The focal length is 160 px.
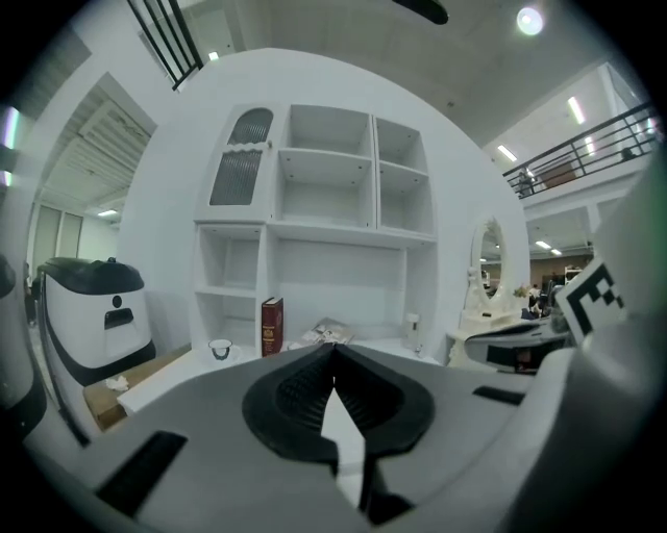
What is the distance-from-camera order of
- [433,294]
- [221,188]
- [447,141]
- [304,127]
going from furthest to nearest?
[447,141], [304,127], [433,294], [221,188]

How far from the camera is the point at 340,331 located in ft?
2.233

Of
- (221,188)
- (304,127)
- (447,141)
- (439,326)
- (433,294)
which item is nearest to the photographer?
(221,188)

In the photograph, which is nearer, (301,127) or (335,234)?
(335,234)

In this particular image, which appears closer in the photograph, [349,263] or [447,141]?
[349,263]

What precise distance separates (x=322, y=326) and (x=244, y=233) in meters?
0.543

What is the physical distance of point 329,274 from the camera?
807 mm

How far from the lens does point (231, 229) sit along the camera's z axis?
553 millimetres

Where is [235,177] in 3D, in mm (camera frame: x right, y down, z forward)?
(-383, -352, 517)

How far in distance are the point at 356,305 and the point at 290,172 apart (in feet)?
2.529

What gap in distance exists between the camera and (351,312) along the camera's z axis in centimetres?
81.0

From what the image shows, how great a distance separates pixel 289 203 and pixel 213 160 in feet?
1.379

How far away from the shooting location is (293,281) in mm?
787

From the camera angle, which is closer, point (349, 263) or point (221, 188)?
point (221, 188)

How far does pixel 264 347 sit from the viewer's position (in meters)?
0.532

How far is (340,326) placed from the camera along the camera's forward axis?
72.1 centimetres

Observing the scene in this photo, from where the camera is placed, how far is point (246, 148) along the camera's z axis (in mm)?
522

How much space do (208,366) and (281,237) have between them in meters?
0.636

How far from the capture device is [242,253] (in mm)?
749

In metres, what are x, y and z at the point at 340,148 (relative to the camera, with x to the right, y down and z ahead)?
(0.051, -0.726, 0.834)

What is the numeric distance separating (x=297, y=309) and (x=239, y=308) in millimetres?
311

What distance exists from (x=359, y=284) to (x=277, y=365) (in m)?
0.769

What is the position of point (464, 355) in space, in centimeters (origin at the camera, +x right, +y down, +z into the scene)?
(81.0, 54.9, 71.7)
